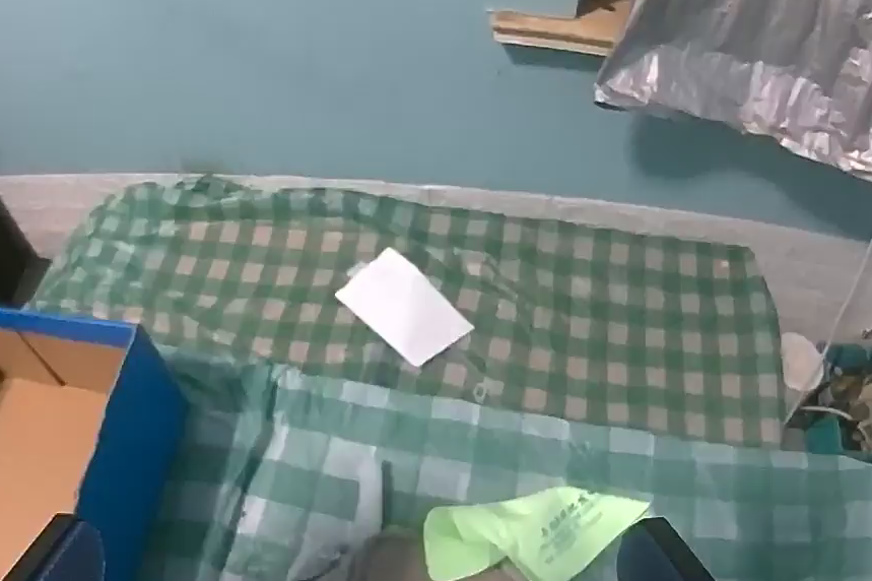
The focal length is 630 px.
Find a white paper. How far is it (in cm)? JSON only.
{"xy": [388, 293], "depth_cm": 93.1}
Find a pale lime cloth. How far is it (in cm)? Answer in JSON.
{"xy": [551, 531], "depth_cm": 38.0}
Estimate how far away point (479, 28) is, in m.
0.727
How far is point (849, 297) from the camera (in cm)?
94.0
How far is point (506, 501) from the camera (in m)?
0.425
